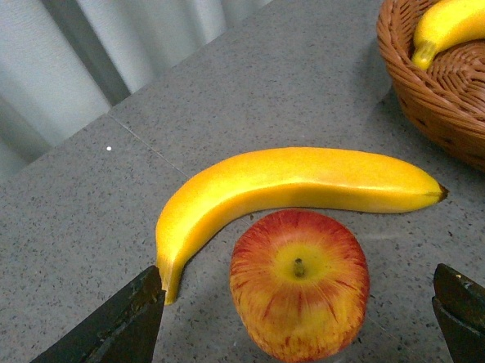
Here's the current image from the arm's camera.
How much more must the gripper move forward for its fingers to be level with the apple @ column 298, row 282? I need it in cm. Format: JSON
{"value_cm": 2.6}

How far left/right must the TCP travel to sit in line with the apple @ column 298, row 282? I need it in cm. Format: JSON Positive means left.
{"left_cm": -0.7}

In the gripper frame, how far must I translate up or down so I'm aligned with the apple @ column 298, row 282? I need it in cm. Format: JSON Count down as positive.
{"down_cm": 3.1}

